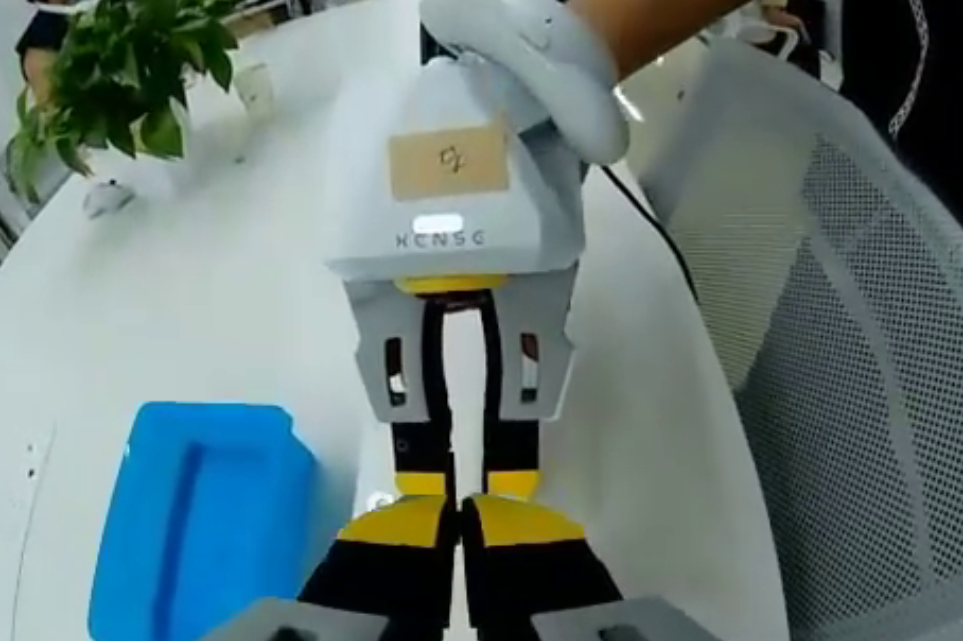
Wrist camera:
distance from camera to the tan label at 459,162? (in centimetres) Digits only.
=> 9.2
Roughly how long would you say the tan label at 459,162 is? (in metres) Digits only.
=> 0.024
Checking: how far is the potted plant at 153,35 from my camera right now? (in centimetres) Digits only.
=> 38.4
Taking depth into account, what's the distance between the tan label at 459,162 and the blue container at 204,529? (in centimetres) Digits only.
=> 27.5
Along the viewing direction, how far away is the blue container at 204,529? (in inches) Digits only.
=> 8.8
